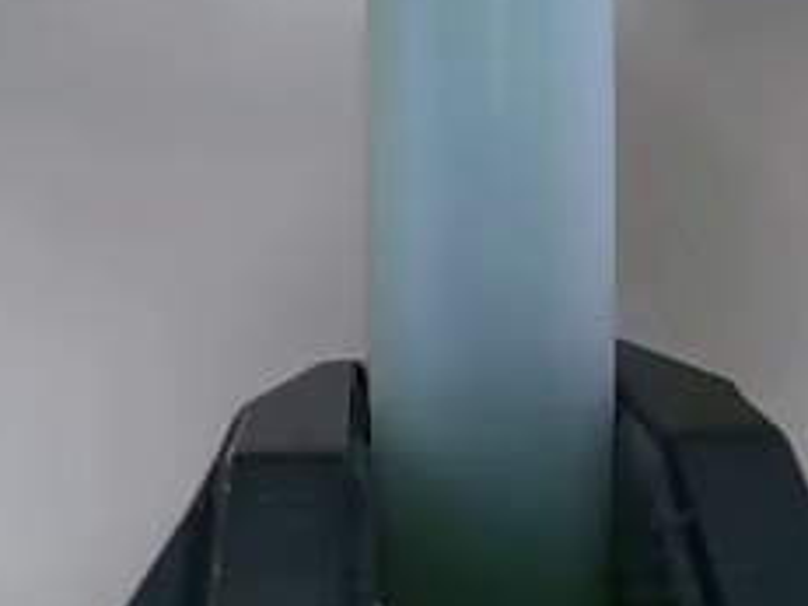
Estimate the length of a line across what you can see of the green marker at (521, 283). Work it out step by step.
Real size ≈ 1.5 cm
Opposite edges: (373, 285), (615, 282)
Apparent size = sqrt((615 - 373)^2 + (285 - 282)^2) = 242 px
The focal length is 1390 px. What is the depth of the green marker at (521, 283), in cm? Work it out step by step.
Distance = focal length * real size / apparent size = 1390 * 1.5 / 242 = 8.6 cm
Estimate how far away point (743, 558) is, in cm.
6.8
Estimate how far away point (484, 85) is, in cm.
8.2
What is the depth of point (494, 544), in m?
0.080
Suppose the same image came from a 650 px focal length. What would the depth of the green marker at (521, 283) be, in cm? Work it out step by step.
Distance = focal length * real size / apparent size = 650 * 1.5 / 242 = 4.0 cm
